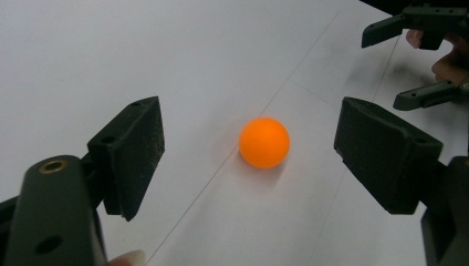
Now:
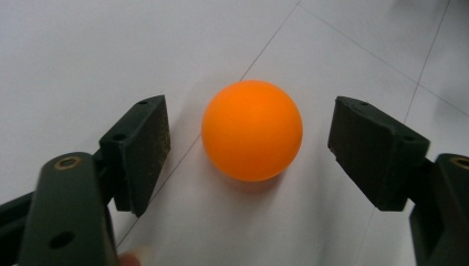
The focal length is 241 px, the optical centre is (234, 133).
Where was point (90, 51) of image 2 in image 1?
[175, 103]
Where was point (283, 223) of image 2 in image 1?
[283, 196]
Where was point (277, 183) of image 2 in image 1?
[278, 175]
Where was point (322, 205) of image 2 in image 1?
[305, 189]
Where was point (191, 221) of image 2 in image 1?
[232, 191]
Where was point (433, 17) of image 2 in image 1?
[373, 85]
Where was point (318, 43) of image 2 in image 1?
[300, 100]
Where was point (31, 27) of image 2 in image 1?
[146, 91]
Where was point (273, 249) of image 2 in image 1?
[277, 210]
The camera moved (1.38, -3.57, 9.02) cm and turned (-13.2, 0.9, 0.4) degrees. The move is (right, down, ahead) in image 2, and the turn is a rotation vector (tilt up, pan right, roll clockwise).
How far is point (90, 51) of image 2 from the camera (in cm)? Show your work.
Match in image 1: (175, 103)
Lens distortion: small
Corrected for the turn = (175, 103) rotated by (13.2, -0.9, -0.4) degrees = (167, 44)
Parallax in x = 167 - 90 = 77 px
Pixels from centre = 167 - 234 = -67 px
Depth = (focal length * move right - pixels from centre * move ahead) / parallax = (241 * 1.38 - (-67) * 9.02) / 77 = (332.58 - (-604.34)) / 77 = 936.92 / 77 = 12.2 cm
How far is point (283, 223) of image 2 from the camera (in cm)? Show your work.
Match in image 1: (283, 196)
Lens distortion: small
Corrected for the turn = (283, 196) rotated by (13.2, -0.9, -0.4) degrees = (278, 139)
Parallax in y = 139 - 223 = -84 px
Pixels from centre = 139 - 133 = 6 px
Depth = (focal length * move down - pixels from centre * move ahead) / parallax = (241 * (-3.57) - 6 * 9.02) / (-84) = (-860.37 - 54.12) / (-84) = -914.49 / (-84) = 10.9 cm
